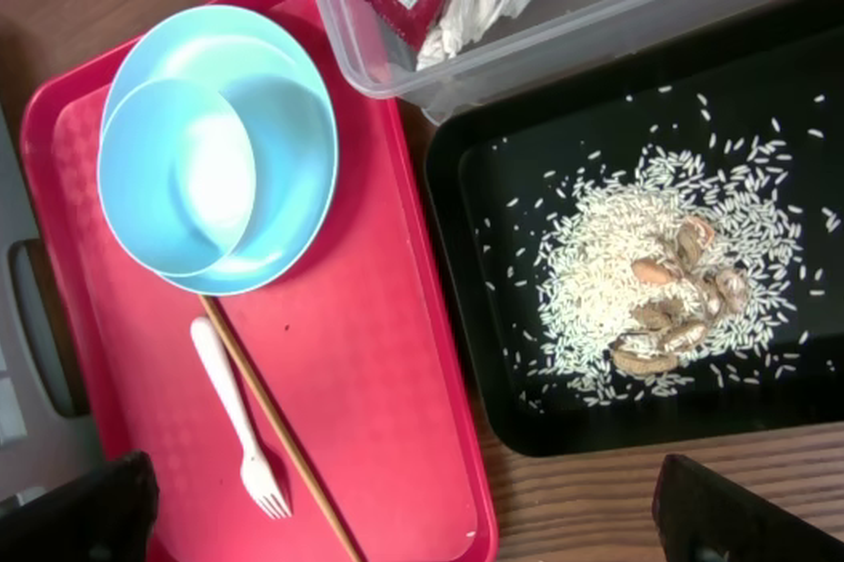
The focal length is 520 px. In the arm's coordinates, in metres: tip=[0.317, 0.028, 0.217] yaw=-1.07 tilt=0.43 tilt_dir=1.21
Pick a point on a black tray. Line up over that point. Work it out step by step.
Black tray: pixel (835, 48)
Spot straight below the gripper: (514, 307)
Gap right in the image ≈ 0.146 m
Gap up in the image ≈ 0.132 m
Image right, in the arm's axes = (cos(yaw), sin(yaw)) = (cos(-1.07), sin(-1.07)) = (0.480, -0.877)
Image up, in the arm's axes = (-sin(yaw), cos(yaw)) = (0.877, 0.480)
Move = gap right × image right + gap up × image up = 0.146 × (0.480, -0.877) + 0.132 × (0.877, 0.480) = (0.186, -0.065) m
New position = tip + move = (0.317, 0.028) + (0.186, -0.065) = (0.503, -0.037) m
Distance to move = √(0.186² + (-0.065)²) = 0.197 m
Already lined up (within 0.02 m)? 0.197 ≥ 0.02, so no
